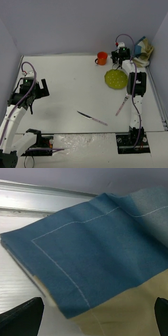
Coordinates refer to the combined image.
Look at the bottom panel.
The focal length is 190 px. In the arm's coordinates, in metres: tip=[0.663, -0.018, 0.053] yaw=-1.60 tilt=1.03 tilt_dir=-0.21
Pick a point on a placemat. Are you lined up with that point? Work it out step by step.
Placemat: pixel (127, 271)
Going straight down, the gripper lands at: (85, 301)
Offset right in the image ≈ 0.050 m
Offset up in the image ≈ 0.034 m
Image right, in the arm's axes = (cos(yaw), sin(yaw)) = (cos(-1.60), sin(-1.60)) = (-0.029, -1.000)
Image up, in the arm's axes = (-sin(yaw), cos(yaw)) = (1.000, -0.029)
Move = offset right * image right + offset up * image up = 0.050 * (-0.029, -1.000) + 0.034 * (1.000, -0.029) = (0.033, -0.051) m
Goal = tip + move = (0.663, -0.018) + (0.033, -0.051) = (0.696, -0.069) m
Distance to move = sqrt(0.033^2 + (-0.051)^2) = 0.061 m
Lined up (within 0.02 m)? 0.061 >= 0.02, so no
